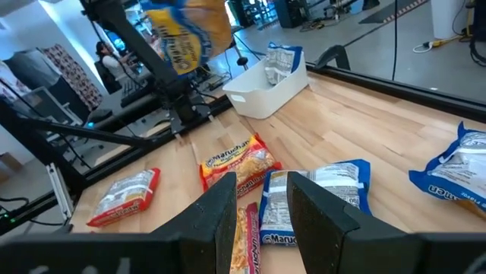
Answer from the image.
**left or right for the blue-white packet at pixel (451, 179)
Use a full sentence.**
To reach the blue-white packet at pixel (451, 179), the hand has to go right.

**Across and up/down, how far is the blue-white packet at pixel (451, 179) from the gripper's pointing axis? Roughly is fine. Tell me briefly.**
Go 20 cm to the right and 7 cm down.

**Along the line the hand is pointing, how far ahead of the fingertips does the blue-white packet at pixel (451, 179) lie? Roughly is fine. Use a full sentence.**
The axial distance from the jaws to the blue-white packet at pixel (451, 179) is 11 cm.

